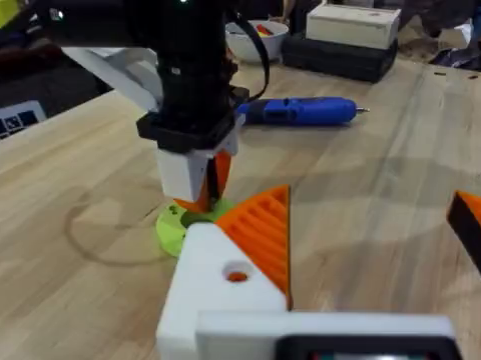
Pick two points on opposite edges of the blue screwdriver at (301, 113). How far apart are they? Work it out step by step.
Real size ≈ 4.6 cm
Opposite edges: (301, 97), (302, 125)
Size in pixels = √((302 - 301)² + (125 - 97)²) = 28 px
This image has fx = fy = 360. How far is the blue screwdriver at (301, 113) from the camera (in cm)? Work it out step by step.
Depth = focal length · real size / size in pixels = 360 · 4.6 / 28 = 59.1 cm
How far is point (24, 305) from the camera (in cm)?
32.6
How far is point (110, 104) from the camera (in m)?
0.667
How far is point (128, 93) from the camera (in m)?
0.317
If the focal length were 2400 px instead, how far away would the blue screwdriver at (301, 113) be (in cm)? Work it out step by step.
Depth = focal length · real size / size in pixels = 2400 · 4.6 / 28 = 394.3 cm
